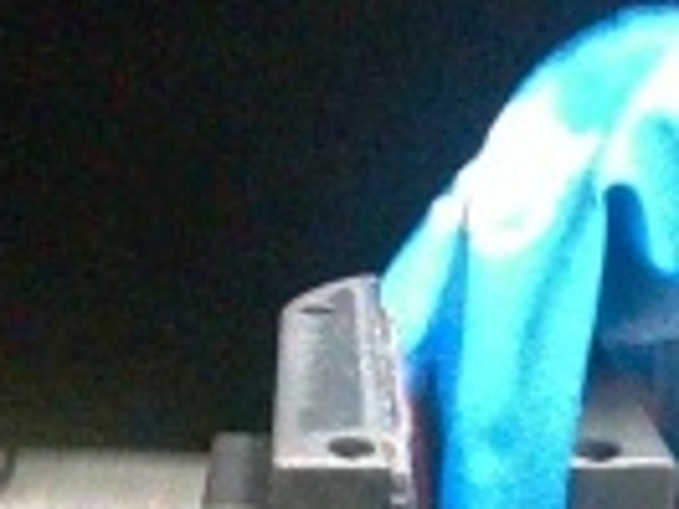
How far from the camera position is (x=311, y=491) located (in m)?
0.077

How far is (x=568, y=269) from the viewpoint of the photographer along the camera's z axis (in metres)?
0.082

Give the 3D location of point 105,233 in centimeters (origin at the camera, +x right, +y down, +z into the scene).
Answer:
(-28.0, -2.3, 133.6)

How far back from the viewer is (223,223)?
1280 mm

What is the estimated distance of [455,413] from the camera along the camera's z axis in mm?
84

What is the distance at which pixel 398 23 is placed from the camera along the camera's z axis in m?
1.108

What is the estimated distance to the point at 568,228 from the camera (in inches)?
3.26

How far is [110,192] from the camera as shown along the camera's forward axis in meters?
1.310

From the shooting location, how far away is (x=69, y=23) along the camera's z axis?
4.031ft

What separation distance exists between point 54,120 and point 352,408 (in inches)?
49.53

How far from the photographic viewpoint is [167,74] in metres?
1.218

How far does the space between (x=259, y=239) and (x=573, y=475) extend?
3.937 ft

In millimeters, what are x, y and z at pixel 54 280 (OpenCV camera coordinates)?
(-357, 33, 1391)

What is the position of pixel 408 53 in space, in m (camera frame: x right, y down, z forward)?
(0.067, -0.195, 1.118)
